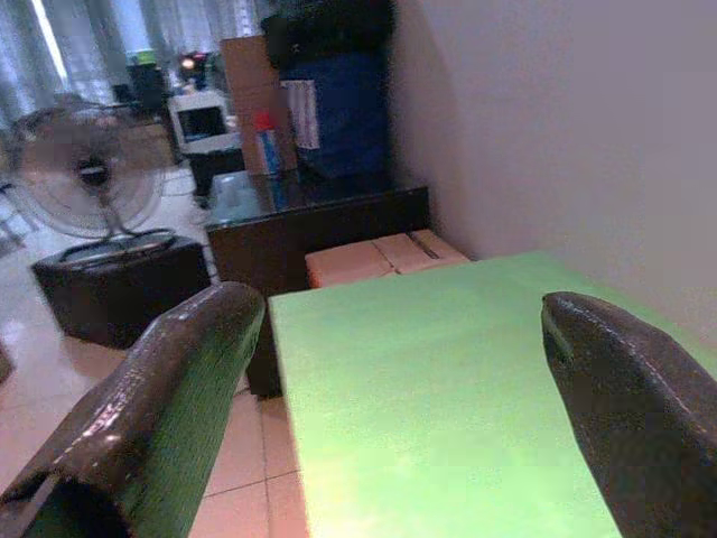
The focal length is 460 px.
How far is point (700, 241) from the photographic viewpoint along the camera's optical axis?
462 millimetres

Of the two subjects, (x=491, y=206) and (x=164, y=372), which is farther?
(x=491, y=206)

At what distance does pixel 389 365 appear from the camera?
51.2cm

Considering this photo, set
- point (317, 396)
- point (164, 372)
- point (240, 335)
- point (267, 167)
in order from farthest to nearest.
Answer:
point (267, 167)
point (317, 396)
point (240, 335)
point (164, 372)

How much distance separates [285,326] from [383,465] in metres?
0.251

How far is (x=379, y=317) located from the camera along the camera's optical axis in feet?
1.979

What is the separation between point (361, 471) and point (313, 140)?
0.933m

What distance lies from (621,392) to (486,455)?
35.8cm

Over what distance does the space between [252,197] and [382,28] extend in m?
0.505

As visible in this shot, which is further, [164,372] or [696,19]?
[696,19]

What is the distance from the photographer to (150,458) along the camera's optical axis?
0.061 metres

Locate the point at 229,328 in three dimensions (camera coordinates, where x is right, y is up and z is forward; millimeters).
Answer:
(-24, -11, 84)

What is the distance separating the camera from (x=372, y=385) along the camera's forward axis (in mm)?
486

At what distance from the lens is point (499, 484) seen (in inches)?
14.62

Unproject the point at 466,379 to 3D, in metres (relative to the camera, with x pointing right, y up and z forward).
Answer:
(0.110, -0.117, 0.484)

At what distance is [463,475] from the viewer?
1.251ft

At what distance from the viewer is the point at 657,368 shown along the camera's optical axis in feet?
0.229

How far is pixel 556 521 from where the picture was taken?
13.44 inches

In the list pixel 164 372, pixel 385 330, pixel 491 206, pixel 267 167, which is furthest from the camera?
pixel 267 167

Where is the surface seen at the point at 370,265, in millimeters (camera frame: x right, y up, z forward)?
(16, 7, 943)

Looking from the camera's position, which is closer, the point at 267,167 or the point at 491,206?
the point at 491,206

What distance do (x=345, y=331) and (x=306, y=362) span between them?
0.074 metres

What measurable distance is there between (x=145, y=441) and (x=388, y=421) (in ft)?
1.323
